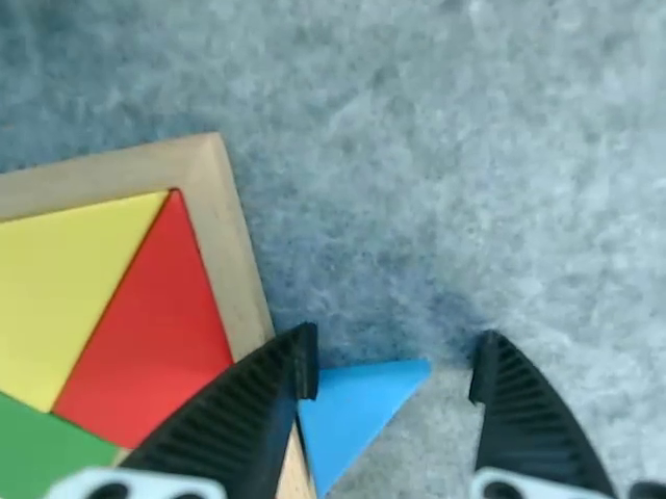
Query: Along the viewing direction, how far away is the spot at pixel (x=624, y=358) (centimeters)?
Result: Maybe 11.7 centimeters.
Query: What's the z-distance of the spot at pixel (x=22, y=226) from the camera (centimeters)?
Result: Around 10.4 centimeters.
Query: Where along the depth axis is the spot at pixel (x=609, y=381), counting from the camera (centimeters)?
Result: I'd estimate 12.0 centimeters.
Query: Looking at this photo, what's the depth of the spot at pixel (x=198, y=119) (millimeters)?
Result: That's 103 millimeters.
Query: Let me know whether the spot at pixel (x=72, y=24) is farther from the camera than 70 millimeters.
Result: yes
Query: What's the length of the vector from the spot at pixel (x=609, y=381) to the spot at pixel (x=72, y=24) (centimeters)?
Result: About 14.9 centimeters apart.
